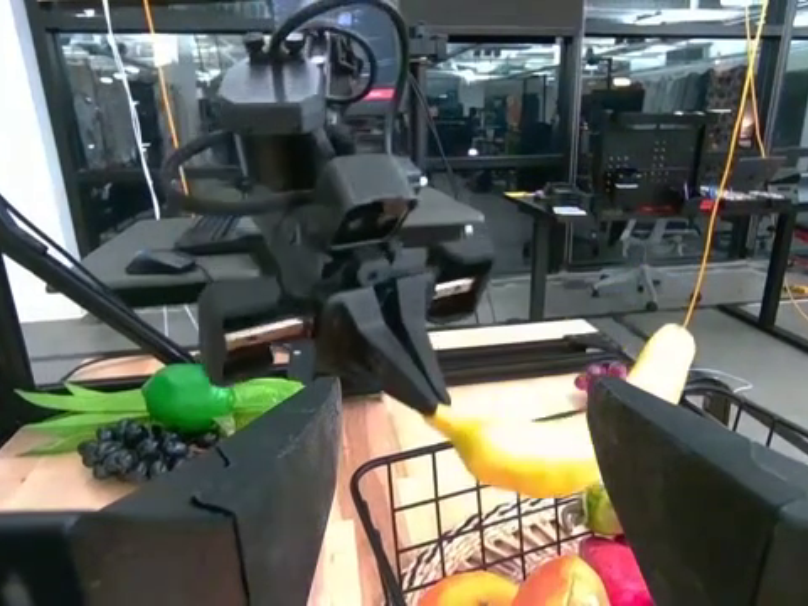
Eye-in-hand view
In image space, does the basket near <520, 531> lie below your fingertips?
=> yes
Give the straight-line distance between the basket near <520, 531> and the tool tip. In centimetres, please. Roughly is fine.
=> 36
